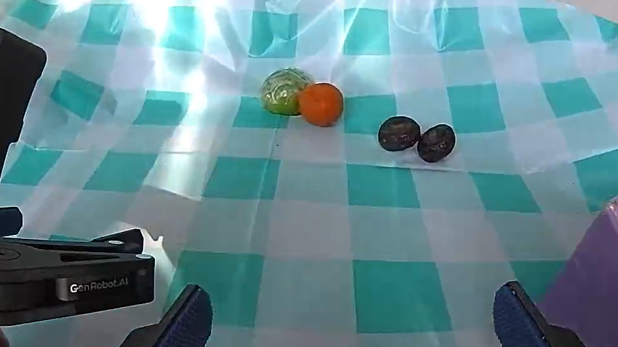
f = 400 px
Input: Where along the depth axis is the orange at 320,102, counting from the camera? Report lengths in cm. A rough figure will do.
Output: 38 centimeters
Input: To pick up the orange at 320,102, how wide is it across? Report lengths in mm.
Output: 44 millimeters
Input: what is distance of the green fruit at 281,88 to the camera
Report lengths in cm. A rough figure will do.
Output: 39 centimeters
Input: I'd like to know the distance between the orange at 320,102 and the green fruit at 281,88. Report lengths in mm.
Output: 49 millimeters
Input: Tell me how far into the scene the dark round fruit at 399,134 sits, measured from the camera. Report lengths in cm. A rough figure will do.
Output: 35 centimeters
